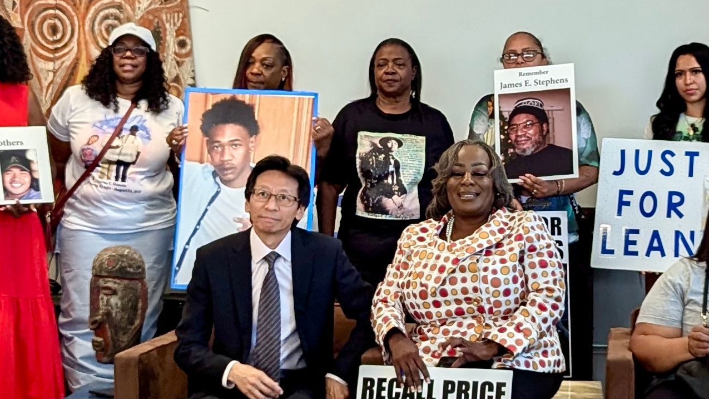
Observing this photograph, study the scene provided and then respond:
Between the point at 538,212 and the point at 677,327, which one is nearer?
the point at 677,327

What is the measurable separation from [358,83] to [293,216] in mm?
1937

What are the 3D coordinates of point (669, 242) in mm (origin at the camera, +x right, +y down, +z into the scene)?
(1161, 159, 4572)

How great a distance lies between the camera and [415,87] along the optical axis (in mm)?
4729

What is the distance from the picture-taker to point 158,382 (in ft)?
11.9

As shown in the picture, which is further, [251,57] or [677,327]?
[251,57]

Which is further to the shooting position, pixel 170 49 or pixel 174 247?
pixel 170 49

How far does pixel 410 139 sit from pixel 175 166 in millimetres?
944

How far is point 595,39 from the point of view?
5.30 m

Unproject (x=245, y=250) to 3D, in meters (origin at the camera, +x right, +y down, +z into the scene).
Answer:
(-0.32, 0.15, 3.60)

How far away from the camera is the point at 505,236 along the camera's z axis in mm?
3555

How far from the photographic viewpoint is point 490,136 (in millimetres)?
4641

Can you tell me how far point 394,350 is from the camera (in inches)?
134

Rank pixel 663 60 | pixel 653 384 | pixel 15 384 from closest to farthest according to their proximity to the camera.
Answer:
pixel 653 384, pixel 15 384, pixel 663 60

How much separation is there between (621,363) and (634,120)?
2171 mm

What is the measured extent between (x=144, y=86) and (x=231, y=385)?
1.63 metres

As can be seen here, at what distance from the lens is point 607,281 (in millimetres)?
5346

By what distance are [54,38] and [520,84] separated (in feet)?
7.33

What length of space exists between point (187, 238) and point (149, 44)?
0.81 metres

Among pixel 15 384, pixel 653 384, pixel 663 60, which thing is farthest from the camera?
pixel 663 60

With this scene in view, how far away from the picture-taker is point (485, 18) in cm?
537

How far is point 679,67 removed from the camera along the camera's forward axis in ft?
15.5

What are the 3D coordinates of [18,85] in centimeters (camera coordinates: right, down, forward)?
(-126, -42, 448)
